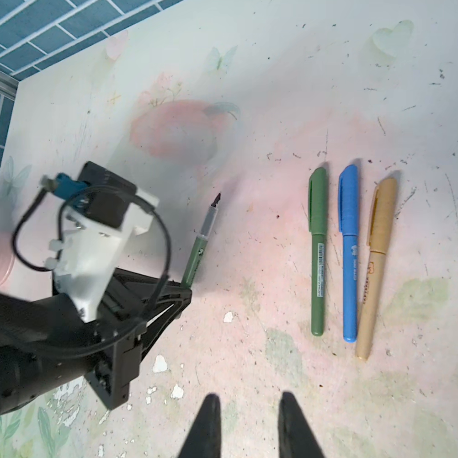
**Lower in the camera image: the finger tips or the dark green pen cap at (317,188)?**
the finger tips

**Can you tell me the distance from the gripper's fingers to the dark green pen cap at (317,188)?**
216 millimetres

